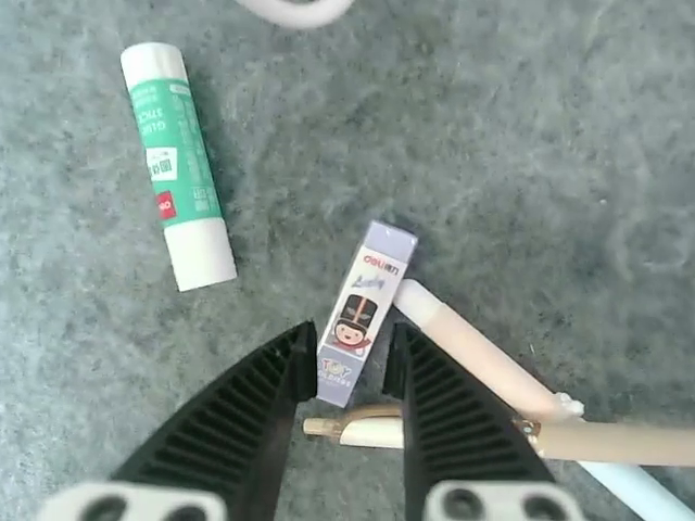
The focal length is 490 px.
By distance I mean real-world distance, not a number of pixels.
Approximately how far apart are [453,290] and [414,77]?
0.237ft

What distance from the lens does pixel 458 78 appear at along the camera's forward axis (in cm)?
16.1

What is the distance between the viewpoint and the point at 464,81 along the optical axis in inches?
6.34

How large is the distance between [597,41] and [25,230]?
0.212 metres

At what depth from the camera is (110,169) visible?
180 mm

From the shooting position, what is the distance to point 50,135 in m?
0.182

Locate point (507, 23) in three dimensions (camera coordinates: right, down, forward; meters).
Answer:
(0.048, -0.077, 0.159)

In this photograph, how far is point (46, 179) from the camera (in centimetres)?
18.3

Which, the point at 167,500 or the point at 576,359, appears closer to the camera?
the point at 167,500

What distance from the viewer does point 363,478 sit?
173mm

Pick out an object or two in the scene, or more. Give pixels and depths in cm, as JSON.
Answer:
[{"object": "eraser", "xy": [367, 286], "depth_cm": 15.2}, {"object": "table", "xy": [566, 163], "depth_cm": 15.8}, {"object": "pale blue pen", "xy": [635, 491], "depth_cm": 15.5}, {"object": "cream pen", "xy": [467, 346], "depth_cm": 15.7}]

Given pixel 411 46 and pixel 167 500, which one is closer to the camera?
pixel 167 500

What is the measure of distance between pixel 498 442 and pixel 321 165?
0.109m

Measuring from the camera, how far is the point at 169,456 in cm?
8.5

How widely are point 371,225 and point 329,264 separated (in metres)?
0.025

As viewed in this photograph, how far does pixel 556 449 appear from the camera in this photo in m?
0.151

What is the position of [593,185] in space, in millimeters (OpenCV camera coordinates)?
(75, -24, 157)
